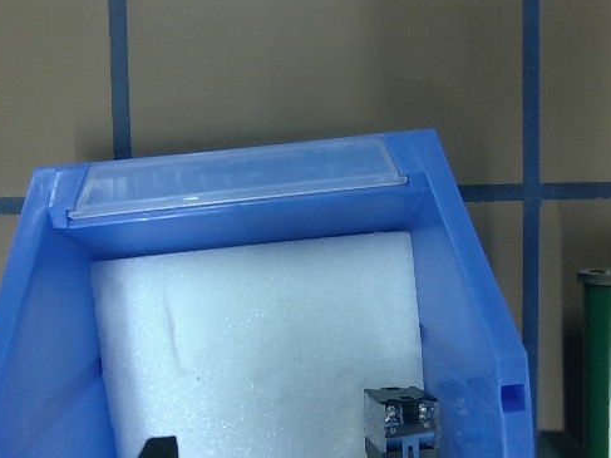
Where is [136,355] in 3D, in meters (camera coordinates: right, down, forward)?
(-0.088, 0.066, 0.302)

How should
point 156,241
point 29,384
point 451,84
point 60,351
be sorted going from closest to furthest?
1. point 29,384
2. point 60,351
3. point 156,241
4. point 451,84

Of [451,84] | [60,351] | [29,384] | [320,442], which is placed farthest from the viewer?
[451,84]

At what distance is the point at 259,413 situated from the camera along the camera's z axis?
0.306 metres

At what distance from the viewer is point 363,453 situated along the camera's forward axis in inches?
12.22

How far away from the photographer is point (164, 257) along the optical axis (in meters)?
0.301

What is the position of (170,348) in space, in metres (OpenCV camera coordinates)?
(-0.071, 0.062, 0.303)

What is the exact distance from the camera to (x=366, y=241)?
305 mm

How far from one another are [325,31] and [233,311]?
0.162m

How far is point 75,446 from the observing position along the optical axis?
0.262 meters

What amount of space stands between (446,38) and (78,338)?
0.253m

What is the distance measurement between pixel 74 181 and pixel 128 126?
0.062m

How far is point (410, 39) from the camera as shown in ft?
1.081

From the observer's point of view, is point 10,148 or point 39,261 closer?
point 39,261

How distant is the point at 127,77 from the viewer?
12.68 inches

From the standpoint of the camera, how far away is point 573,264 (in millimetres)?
342

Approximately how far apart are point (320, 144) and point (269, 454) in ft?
0.541

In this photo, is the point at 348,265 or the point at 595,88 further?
the point at 595,88

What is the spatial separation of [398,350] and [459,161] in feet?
0.374

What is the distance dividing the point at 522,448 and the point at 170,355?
177 millimetres

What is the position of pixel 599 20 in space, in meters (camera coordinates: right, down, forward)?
(0.168, -0.120, 0.335)

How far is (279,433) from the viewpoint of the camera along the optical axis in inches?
12.09

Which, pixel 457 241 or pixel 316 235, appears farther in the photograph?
pixel 316 235
